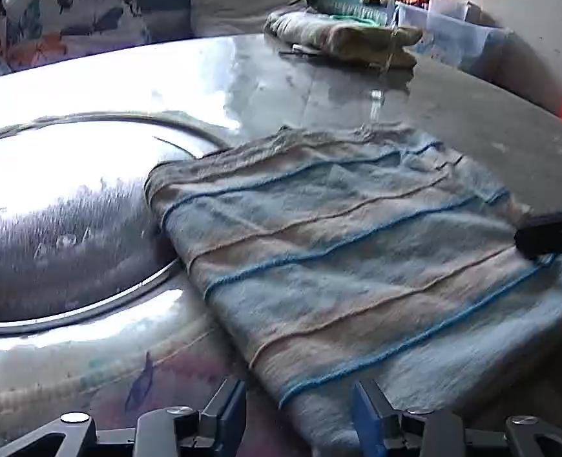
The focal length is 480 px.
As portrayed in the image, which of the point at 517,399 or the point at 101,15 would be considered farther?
the point at 101,15

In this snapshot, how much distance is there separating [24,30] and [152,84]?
58.44 inches

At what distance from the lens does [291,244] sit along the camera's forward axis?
233mm

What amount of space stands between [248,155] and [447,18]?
171.5cm

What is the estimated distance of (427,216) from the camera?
0.254 metres

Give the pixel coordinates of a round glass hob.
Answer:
(39, 234)

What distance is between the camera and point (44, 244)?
0.254 meters

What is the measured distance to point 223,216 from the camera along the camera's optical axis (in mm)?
242

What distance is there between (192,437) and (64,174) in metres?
0.272

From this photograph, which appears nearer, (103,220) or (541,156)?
(103,220)

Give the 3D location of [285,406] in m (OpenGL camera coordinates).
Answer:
(0.001, -0.062, -0.160)

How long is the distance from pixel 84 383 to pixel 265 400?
0.076 metres

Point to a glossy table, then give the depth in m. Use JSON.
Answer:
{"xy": [491, 112], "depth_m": 0.525}

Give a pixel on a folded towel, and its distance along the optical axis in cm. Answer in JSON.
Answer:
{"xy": [349, 260], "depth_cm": 22.8}

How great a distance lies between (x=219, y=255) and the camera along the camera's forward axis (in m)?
0.222

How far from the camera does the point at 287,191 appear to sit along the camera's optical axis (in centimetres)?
26.8

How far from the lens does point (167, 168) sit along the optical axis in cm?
27.8

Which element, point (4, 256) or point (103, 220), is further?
point (103, 220)

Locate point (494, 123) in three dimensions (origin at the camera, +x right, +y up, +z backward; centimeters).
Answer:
(23.7, 12.3, -49.4)

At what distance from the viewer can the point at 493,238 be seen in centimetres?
24.4
